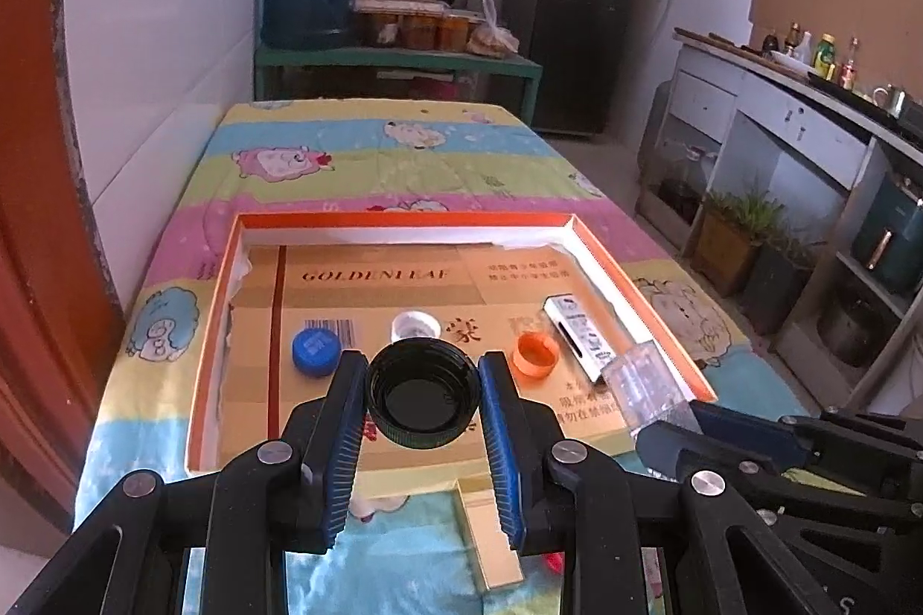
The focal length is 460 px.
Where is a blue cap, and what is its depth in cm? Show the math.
Location: (316, 348)
Edges: (316, 327), (316, 377)
Apparent span = 377 - 327 = 50 px
True span: about 3.0 cm
Depth = focal length * true span / apparent span = 460 * 3.0 / 50 = 27.6 cm
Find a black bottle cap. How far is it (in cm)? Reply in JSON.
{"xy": [424, 385], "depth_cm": 12.1}
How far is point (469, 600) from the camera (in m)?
0.16
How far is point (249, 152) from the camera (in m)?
0.54
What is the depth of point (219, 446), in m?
0.21
